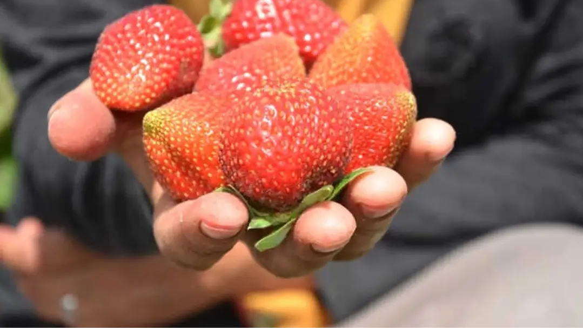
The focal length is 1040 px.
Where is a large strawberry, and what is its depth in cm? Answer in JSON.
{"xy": [271, 17], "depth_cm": 32.9}
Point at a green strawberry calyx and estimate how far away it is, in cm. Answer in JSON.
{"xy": [291, 215], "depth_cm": 27.1}
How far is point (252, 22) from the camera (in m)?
0.326
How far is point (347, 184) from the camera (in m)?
0.275
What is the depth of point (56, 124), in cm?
28.8
